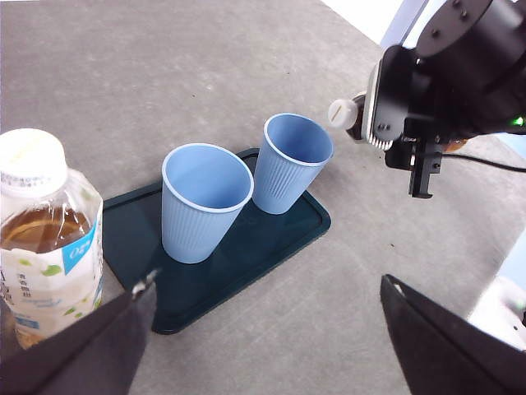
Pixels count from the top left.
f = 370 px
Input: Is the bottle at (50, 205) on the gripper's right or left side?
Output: left
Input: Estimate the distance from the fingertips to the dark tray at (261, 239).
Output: 326mm
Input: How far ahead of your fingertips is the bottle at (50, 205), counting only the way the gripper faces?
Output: 70mm
